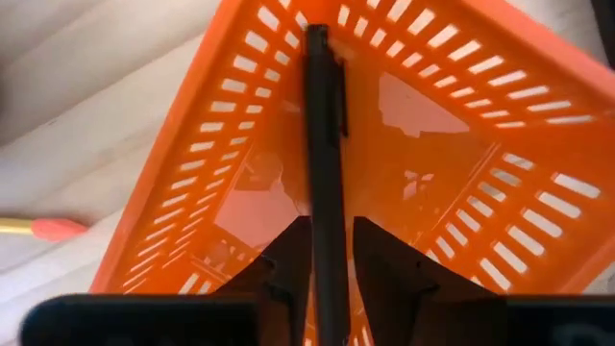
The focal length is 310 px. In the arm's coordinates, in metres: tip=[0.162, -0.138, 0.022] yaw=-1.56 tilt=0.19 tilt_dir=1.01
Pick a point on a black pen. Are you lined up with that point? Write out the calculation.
Black pen: pixel (323, 164)
Where the gripper would land: (337, 213)
Offset right in the image ≈ -0.007 m
Offset up in the image ≈ 0.018 m
Image right, in the arm's axes = (cos(yaw), sin(yaw)) = (cos(-1.56), sin(-1.56)) = (0.011, -1.000)
Image up, in the arm's axes = (-sin(yaw), cos(yaw)) = (1.000, 0.011)
Move = offset right · image right + offset up · image up = -0.007 · (0.011, -1.000) + 0.018 · (1.000, 0.011) = (0.018, 0.007) m
Goal = tip + move = (0.162, -0.138) + (0.018, 0.007) = (0.180, -0.131) m
Length of the move = √(0.018² + 0.007²) = 0.019 m
Lined up (within 0.02 m)? 0.019 < 0.02, so yes
